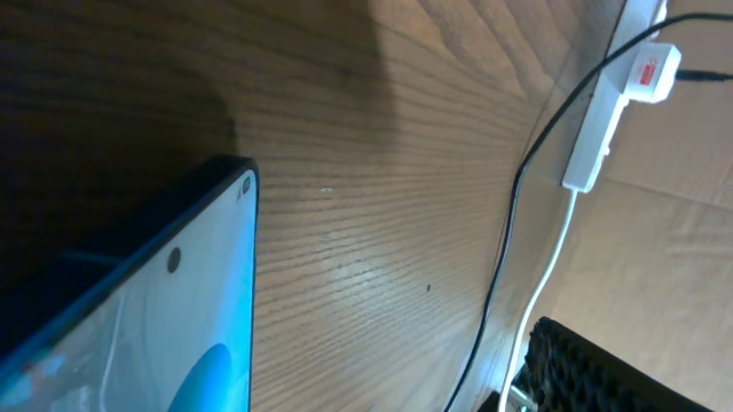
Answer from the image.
Input: Which is further off, pixel [599, 28] or pixel [109, 157]?
Output: Pixel [599, 28]
Input: Give me the direct distance from pixel [304, 72] to pixel [599, 28].
Output: About 13.2 in
Input: Which of pixel [585, 113] and pixel [680, 277] is at the greater distance from the camera?
Output: Pixel [680, 277]
Input: distance camera pixel [613, 386]
Output: About 2.5 in
Input: Quick one: depth of pixel [521, 329]?
Output: About 18.0 in
Input: Depth reading at pixel [304, 72]?
Output: About 3.8 in
